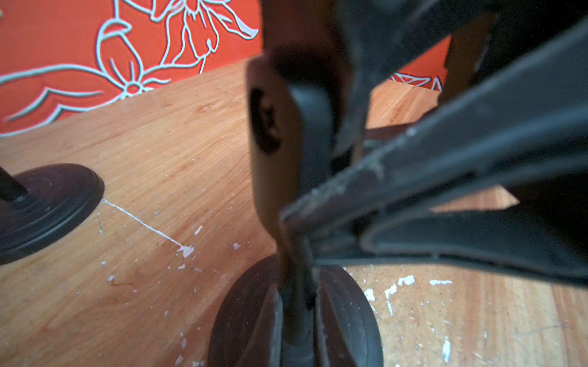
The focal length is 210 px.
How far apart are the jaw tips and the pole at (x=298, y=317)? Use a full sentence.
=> The Euclidean distance from the gripper fingertips to the pole at (x=298, y=317) is 20 millimeters.
